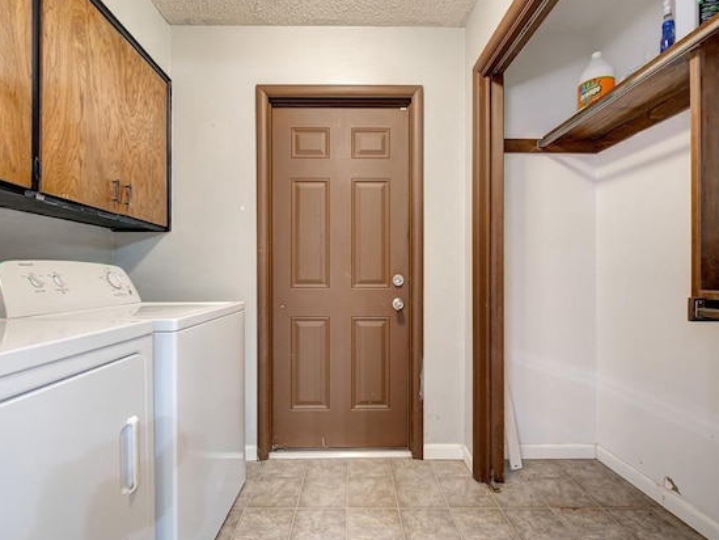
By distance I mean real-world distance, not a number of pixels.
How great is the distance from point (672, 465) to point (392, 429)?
125 cm

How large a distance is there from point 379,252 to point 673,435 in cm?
155

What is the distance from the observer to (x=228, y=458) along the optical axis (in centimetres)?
148

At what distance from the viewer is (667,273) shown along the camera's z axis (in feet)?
5.45

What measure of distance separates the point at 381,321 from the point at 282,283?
618 mm

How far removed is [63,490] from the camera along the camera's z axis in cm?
66

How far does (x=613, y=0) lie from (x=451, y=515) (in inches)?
99.0

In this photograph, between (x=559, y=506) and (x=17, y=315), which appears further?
(x=559, y=506)

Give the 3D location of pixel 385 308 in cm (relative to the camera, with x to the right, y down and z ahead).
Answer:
(14, 22, 209)

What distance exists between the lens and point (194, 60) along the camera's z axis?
1.96m

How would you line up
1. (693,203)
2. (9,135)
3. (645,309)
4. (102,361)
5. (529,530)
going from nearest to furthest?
(102,361) < (9,135) < (693,203) < (529,530) < (645,309)

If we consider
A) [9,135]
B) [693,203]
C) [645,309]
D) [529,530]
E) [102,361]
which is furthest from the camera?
[645,309]

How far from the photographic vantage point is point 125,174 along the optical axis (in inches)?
59.6

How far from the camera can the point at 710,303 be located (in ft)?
3.74

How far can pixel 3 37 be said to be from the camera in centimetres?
94

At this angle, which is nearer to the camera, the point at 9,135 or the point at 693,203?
the point at 9,135

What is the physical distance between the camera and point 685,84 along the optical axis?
144 centimetres

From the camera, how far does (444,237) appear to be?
2043mm

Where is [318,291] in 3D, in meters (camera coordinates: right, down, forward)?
(-0.24, 0.13, 2.07)

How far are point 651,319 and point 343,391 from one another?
155cm

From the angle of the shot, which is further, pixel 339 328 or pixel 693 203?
pixel 339 328

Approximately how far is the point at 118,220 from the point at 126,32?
0.82 m

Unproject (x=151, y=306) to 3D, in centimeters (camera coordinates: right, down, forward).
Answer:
(-90, 15, 149)
